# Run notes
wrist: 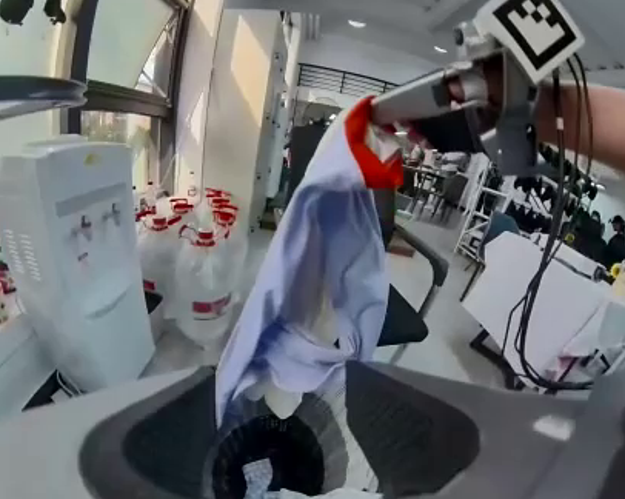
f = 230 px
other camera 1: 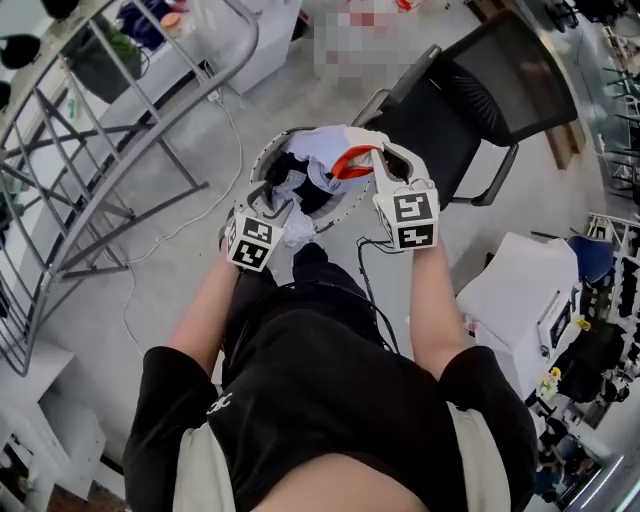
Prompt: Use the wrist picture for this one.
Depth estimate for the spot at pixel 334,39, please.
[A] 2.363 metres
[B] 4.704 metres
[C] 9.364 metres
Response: [B] 4.704 metres

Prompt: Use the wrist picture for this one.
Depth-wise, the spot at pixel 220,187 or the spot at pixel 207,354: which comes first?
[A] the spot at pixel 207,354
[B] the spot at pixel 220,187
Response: [A] the spot at pixel 207,354

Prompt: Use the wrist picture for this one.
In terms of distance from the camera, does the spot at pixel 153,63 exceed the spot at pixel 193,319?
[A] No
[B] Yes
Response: [B] Yes

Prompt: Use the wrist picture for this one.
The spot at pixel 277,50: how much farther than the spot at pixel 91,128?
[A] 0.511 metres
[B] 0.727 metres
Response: [A] 0.511 metres

